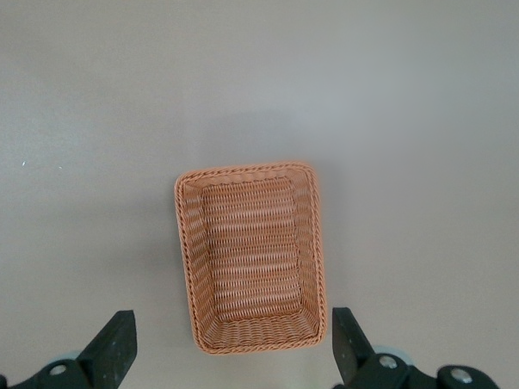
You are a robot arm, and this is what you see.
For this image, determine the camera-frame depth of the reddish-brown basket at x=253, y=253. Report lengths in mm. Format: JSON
{"value_mm": 637}

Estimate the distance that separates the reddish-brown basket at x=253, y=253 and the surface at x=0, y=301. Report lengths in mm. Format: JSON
{"value_mm": 523}

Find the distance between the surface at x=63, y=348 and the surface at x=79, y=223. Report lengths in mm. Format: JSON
{"value_mm": 267}

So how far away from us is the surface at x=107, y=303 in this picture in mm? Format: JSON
{"value_mm": 657}

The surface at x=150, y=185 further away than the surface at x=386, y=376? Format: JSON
{"value": true}

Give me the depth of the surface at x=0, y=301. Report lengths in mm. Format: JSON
{"value_mm": 663}

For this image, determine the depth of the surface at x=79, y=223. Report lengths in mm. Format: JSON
{"value_mm": 637}

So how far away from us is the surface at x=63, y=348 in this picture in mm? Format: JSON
{"value_mm": 673}

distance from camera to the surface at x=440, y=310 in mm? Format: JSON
{"value_mm": 655}

